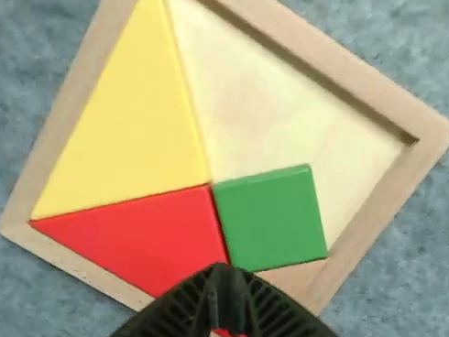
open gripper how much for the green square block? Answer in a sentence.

The span of the green square block from edge to edge is 35 mm.

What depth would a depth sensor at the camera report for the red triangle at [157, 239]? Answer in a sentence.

Seen from the camera, the red triangle at [157, 239] lies at a depth of 152 mm.

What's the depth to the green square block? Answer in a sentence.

From where the picture was taken, the green square block is about 147 mm away.

